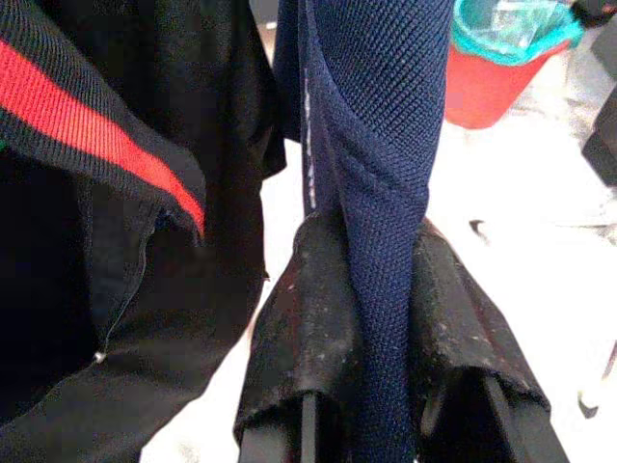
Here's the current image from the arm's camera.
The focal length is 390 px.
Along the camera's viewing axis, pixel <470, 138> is 105.6 cm out.
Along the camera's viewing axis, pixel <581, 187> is 97.9 cm out.
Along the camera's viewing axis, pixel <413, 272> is 6.5 cm out.
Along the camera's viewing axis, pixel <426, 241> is 6.7 cm out.
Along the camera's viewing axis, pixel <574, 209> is 94.7 cm out.
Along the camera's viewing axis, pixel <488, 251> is 88.8 cm out.
